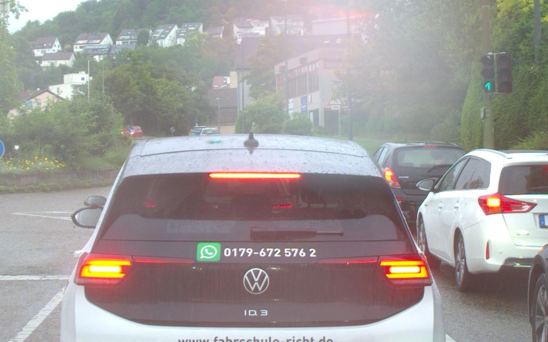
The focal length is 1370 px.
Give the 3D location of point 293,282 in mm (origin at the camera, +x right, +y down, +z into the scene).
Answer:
(81, 470, 5833)

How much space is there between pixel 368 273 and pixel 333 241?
265 mm

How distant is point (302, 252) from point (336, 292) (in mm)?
225

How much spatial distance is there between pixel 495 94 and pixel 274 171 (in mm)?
29841

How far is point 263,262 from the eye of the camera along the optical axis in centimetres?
580

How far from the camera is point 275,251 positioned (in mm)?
5806

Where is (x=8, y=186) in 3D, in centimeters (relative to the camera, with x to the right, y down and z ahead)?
(-670, 40, 3444)

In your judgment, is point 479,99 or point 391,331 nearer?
point 391,331

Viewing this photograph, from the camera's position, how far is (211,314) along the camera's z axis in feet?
18.8

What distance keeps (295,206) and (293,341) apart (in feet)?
1.84

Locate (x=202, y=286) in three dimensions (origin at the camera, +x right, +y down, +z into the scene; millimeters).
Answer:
(-305, 490, 5833)

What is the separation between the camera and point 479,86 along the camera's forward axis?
4228cm

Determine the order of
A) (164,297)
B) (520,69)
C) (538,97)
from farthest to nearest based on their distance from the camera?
(538,97) → (520,69) → (164,297)

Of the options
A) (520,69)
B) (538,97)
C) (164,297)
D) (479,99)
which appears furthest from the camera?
(479,99)

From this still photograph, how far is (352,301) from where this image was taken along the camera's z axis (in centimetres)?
586

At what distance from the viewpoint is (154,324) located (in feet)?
19.0

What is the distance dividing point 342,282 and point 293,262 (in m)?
0.25

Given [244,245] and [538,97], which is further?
[538,97]

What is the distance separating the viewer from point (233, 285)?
5.77 meters

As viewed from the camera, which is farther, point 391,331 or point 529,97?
point 529,97

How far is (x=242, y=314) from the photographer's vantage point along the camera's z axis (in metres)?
5.77

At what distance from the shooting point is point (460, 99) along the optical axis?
1609 inches

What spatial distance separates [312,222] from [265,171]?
30cm
